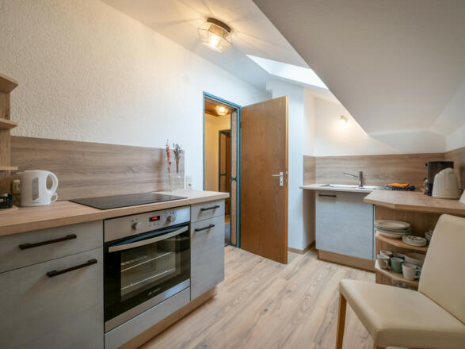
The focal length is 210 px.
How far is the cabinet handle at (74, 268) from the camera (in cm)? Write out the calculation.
Opposite edges: (46, 275), (97, 260)
Physical span ≈ 24.9 cm
Span in the image = √((97 − 46)² + (275 − 260)²) = 53 px
Distance = focal length × physical span / span in the image = 210 × 24.9 / 53 = 98.7 cm
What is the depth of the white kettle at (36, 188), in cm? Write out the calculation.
Opposite edges: (19, 186), (58, 186)
Physical span ≈ 24.4 cm
Span in the image = 58 − 19 = 39 px
Distance = focal length × physical span / span in the image = 210 × 24.4 / 39 = 131.4 cm
